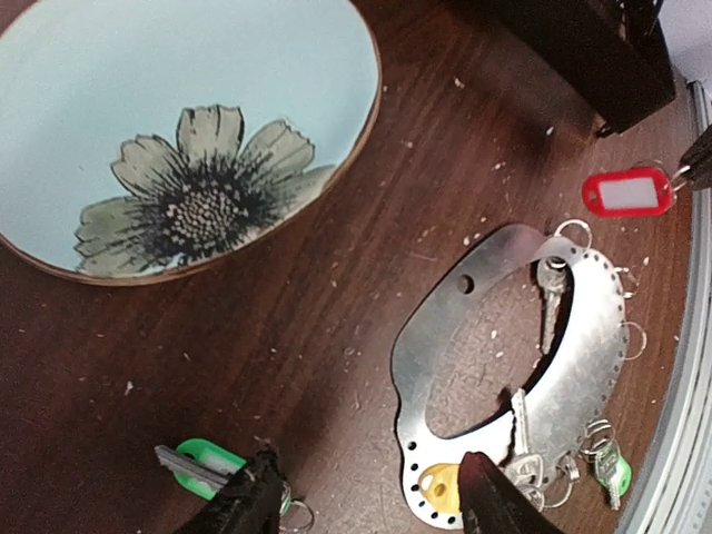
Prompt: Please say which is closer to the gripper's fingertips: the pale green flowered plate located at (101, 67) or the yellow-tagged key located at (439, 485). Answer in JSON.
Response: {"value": "yellow-tagged key"}

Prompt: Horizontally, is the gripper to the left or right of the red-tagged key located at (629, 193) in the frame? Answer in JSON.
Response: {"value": "left"}

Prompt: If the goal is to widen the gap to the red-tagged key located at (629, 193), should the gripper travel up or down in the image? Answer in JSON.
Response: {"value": "down"}

